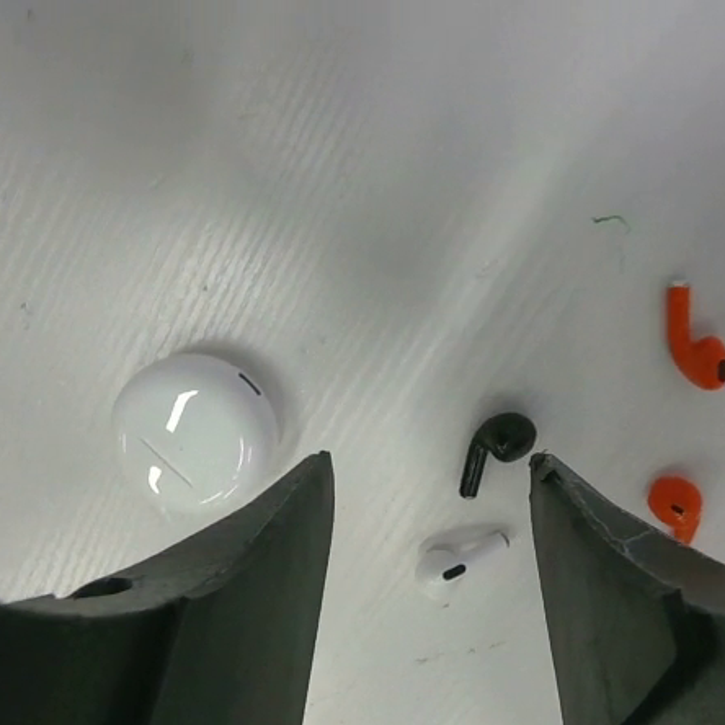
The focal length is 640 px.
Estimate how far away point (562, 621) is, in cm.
11.1
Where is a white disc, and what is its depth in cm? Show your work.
Location: (195, 431)
Endpoints: (138, 489), (249, 378)
Size in pixels = √((249 - 138)² + (489 - 378)²) = 157 px
Physical size ≈ 4.8 cm
Distance from the camera = focal length · physical size / size in pixels = 640 · 4.8 / 157 = 19.6 cm
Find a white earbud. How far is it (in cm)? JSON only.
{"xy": [461, 560], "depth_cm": 20.3}
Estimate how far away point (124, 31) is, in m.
0.169
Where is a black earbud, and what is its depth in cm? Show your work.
Location: (495, 449)
Endpoints: (462, 473), (528, 420)
Size in pixels = √((528 - 462)² + (473 - 420)²) = 85 px
Physical size ≈ 2.7 cm
Distance from the camera = focal length · physical size / size in pixels = 640 · 2.7 / 85 = 20.3 cm
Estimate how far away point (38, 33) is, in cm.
17.0
